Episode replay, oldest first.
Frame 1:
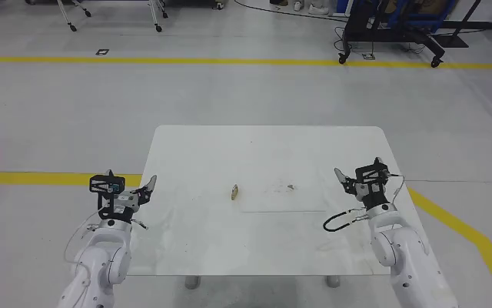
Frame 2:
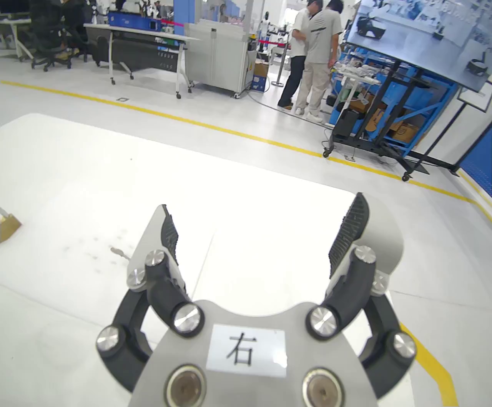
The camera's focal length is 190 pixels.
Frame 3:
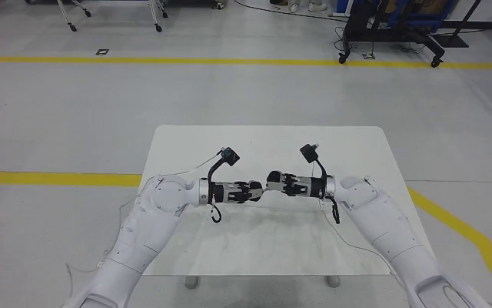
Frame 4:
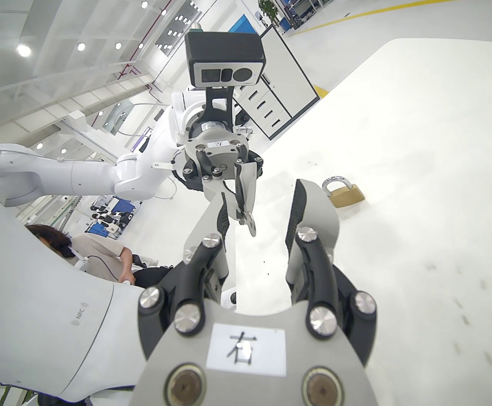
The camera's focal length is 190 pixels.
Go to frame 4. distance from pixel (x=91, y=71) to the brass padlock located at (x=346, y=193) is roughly 6.6 m
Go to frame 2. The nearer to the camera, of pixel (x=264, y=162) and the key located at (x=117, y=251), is the key located at (x=117, y=251).
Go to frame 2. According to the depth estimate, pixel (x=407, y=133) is 2.5 m from the camera.
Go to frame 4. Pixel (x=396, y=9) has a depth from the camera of 2.1 m.
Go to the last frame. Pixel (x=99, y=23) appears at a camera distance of 3.6 m.
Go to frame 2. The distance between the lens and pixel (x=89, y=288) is 0.2 m.
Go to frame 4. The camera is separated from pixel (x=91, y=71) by 4.3 m.
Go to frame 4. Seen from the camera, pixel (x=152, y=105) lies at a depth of 5.5 m.
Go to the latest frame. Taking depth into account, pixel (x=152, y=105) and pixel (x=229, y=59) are 6.6 m apart.
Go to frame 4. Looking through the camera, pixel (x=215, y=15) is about 4.8 m away.
